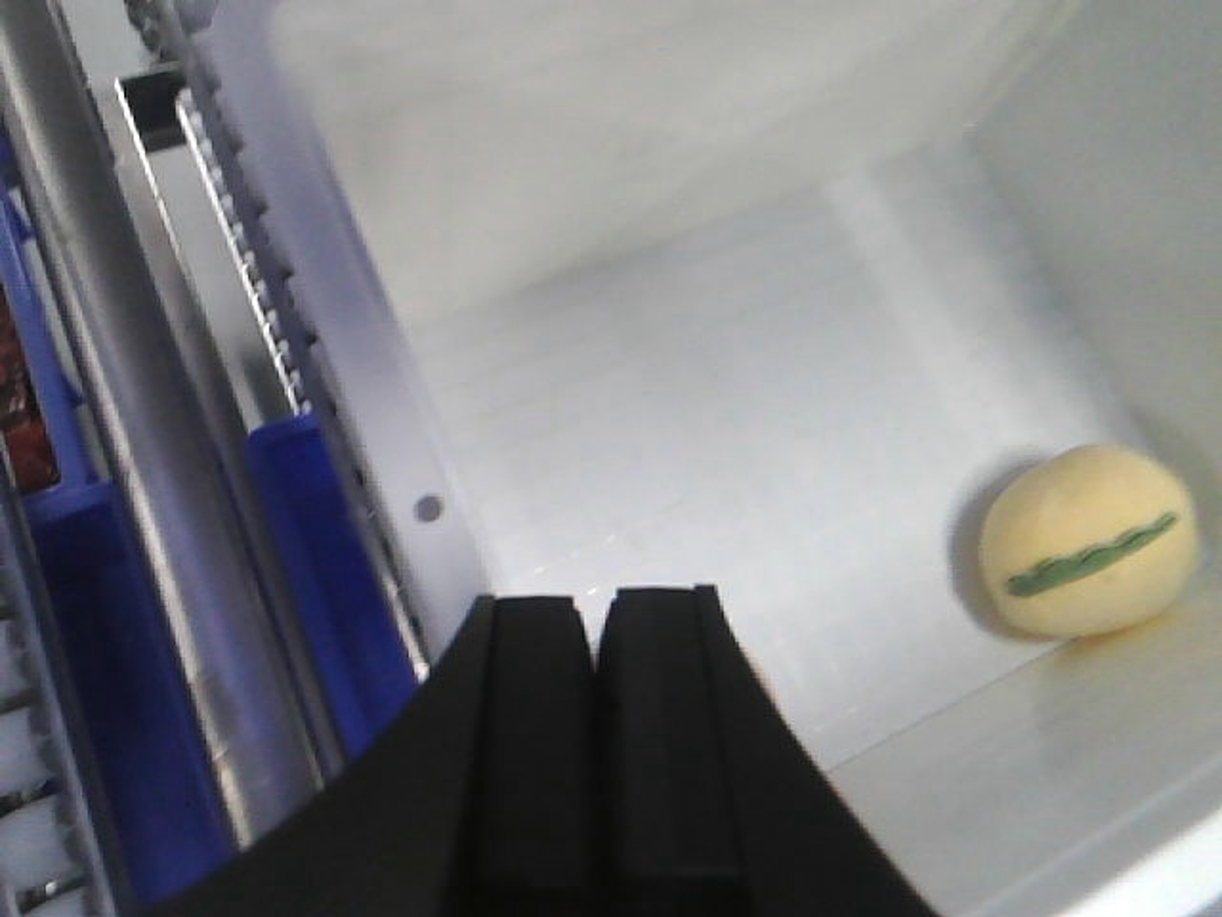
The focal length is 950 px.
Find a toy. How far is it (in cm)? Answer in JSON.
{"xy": [1087, 541], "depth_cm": 38.6}
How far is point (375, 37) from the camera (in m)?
0.267
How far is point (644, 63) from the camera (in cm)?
33.1
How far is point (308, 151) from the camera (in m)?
0.246
